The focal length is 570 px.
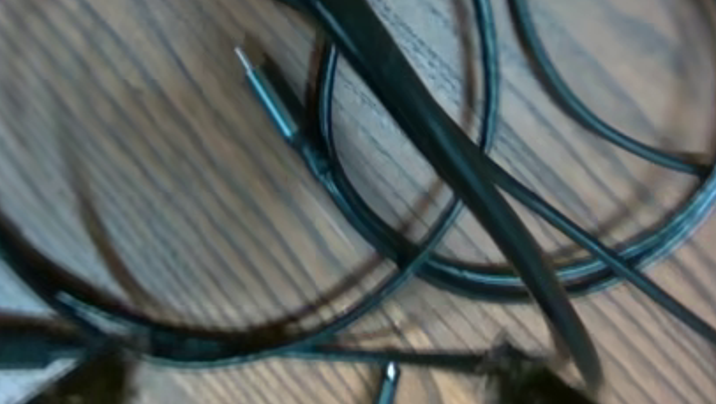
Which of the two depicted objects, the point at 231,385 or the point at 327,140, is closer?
the point at 327,140

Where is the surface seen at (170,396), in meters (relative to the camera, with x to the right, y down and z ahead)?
(-0.061, 0.063, 0.186)

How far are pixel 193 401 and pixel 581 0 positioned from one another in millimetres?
175

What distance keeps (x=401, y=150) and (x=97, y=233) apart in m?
0.093

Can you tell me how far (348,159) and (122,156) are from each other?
6.5 cm

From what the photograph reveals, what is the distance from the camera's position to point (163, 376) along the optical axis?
183mm

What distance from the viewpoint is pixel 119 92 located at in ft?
0.502

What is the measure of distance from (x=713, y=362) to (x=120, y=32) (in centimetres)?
23.8

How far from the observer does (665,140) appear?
19.3 cm

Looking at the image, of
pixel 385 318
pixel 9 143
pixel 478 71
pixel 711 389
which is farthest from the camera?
pixel 711 389

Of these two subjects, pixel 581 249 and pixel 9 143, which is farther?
pixel 581 249

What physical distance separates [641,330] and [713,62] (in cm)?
9.6

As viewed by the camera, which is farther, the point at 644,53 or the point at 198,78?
the point at 644,53

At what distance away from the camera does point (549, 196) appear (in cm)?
19.1

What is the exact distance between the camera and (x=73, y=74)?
149mm

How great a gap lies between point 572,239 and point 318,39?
0.321ft

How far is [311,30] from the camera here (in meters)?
0.158

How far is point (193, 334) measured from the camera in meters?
0.180

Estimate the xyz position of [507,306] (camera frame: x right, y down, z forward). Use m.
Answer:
(0.050, 0.035, 0.201)

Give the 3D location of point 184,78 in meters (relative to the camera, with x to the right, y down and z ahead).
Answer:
(-0.049, -0.034, 0.155)

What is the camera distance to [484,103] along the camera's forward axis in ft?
0.568

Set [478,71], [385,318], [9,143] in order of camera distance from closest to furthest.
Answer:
[9,143] < [478,71] < [385,318]

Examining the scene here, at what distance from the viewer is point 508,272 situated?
0.644ft
